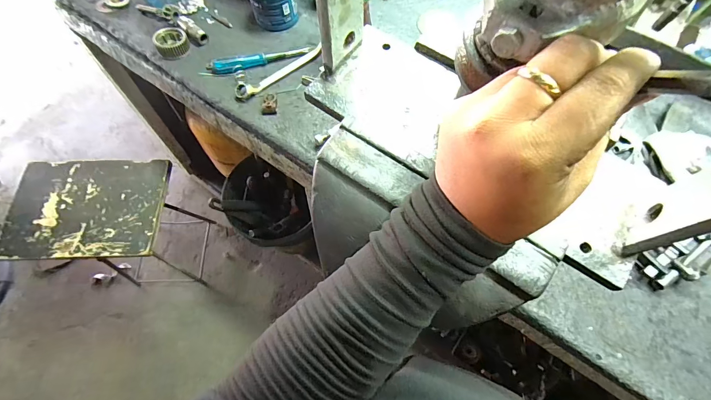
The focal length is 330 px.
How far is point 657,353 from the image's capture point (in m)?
0.465

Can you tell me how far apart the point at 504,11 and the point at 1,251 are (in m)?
1.120

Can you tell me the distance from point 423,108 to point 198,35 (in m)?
0.611

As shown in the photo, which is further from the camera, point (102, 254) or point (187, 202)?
point (187, 202)

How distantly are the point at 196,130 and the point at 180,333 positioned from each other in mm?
763

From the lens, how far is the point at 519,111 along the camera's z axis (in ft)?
0.458

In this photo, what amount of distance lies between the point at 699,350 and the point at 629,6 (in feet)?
1.891

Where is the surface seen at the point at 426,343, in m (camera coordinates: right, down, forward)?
(0.249, 0.498, 1.148)

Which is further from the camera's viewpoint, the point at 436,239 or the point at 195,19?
the point at 195,19

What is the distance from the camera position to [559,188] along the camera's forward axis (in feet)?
0.479

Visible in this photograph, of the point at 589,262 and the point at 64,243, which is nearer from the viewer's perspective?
the point at 589,262

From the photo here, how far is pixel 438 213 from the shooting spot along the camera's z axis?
7.49 inches

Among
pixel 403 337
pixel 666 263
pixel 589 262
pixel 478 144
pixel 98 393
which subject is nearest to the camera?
pixel 478 144

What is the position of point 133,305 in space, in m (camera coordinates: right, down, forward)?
(-0.871, 0.414, 1.321)

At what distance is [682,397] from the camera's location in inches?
17.18

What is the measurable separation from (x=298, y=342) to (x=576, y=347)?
44.3 cm

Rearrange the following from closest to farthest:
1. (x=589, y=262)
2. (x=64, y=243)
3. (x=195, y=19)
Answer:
(x=589, y=262), (x=195, y=19), (x=64, y=243)

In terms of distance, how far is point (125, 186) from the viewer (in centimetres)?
89.4

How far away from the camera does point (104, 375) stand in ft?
4.078

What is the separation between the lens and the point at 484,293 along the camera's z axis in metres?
0.236

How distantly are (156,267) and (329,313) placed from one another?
133.3 cm

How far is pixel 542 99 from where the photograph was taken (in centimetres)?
13.7

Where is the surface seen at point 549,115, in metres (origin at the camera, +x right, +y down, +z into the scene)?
(0.078, -0.034, 0.133)
